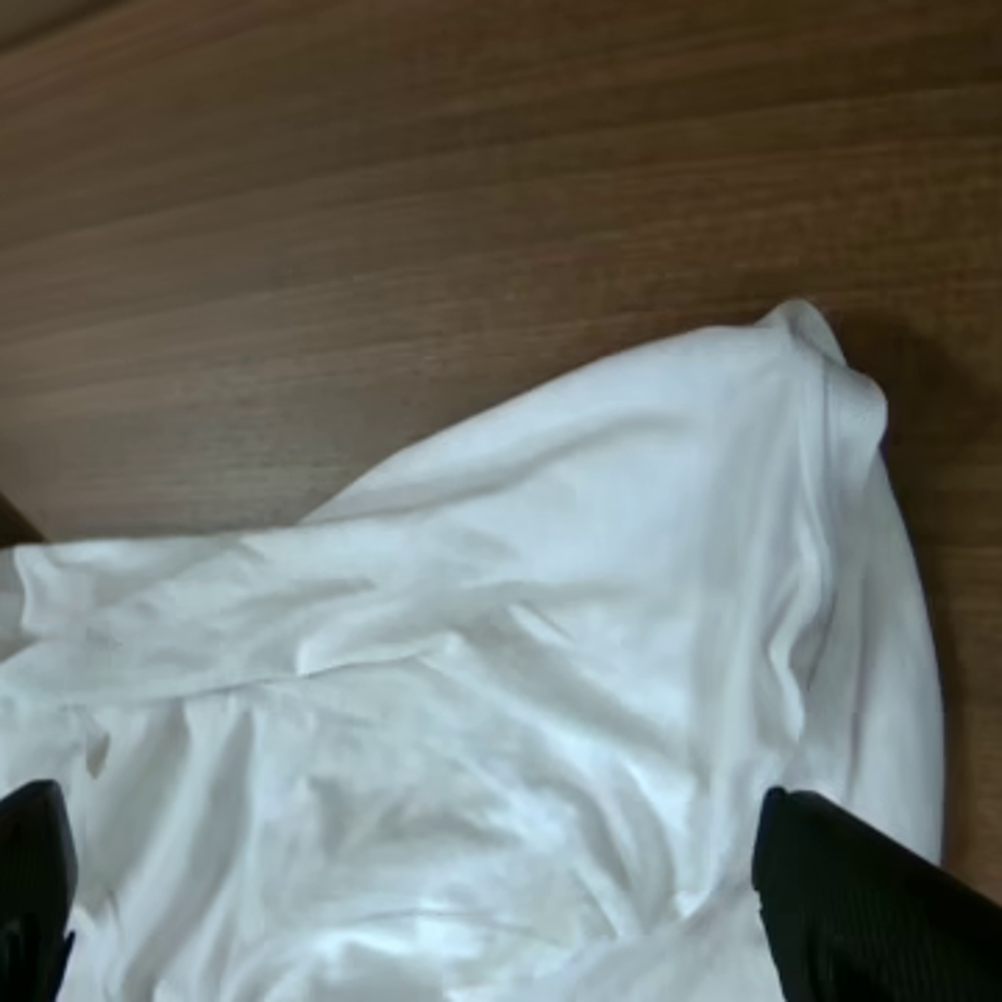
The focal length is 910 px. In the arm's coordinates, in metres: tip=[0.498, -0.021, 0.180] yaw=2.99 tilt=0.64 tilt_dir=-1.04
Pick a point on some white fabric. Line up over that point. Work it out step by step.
White fabric: at (416, 722)
Spot straight below the gripper: (703, 651)
Offset right in the image ≈ -0.096 m
Offset up in the image ≈ -0.031 m
Image right, in the arm's axes = (cos(yaw), sin(yaw)) = (cos(2.99), sin(2.99)) = (-0.989, 0.151)
Image up, in the arm's axes = (-sin(yaw), cos(yaw)) = (-0.151, -0.989)
Move = offset right · image right + offset up · image up = -0.096 · (-0.989, 0.151) + (-0.031) · (-0.151, -0.989) = (0.100, 0.016) m
New position = tip + move = (0.498, -0.021) + (0.100, 0.016) = (0.598, -0.005) m
Length of the move = √(0.100² + 0.016²) = 0.101 m
Lined up to begin with (within 0.02 m)? 0.101 ≥ 0.02, so no
